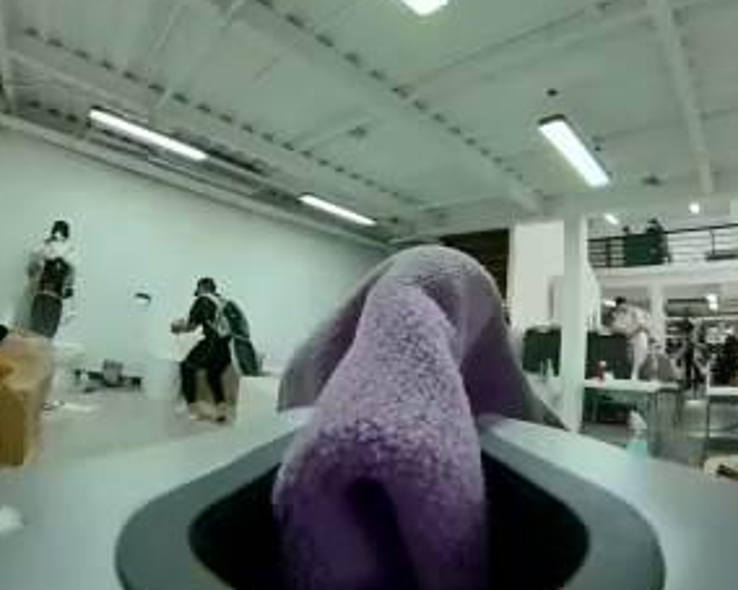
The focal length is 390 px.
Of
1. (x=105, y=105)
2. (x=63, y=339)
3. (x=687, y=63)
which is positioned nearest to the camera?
(x=687, y=63)

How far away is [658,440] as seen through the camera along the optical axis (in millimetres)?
3263

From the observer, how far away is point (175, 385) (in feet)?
13.644

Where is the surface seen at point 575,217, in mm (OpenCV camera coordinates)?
(2211, -783, 3829)

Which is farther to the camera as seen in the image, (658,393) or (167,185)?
(167,185)

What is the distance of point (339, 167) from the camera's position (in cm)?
419.1

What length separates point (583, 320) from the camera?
12.399ft

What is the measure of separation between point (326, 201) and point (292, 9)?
2638 mm

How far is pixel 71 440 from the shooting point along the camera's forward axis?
8.114 feet

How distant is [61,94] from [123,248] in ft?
5.825

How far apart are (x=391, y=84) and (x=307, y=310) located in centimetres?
345.8

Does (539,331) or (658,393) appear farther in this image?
(539,331)

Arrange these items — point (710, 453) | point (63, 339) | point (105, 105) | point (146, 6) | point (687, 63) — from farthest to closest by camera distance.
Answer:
1. point (63, 339)
2. point (105, 105)
3. point (710, 453)
4. point (146, 6)
5. point (687, 63)

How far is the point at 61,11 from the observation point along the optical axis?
6.452 feet

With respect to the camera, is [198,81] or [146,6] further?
[198,81]

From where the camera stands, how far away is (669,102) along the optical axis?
208.2 cm

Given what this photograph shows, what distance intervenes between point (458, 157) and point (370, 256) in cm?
272.8

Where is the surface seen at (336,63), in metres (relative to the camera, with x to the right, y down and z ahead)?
(-0.232, -1.493, 2.285)

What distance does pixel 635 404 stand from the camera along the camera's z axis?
3.345m

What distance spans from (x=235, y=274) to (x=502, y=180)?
3.374 meters

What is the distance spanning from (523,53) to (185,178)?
386.6cm

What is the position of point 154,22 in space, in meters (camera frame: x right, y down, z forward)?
(-1.498, -1.770, 2.100)

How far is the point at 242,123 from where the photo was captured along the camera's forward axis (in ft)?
11.313
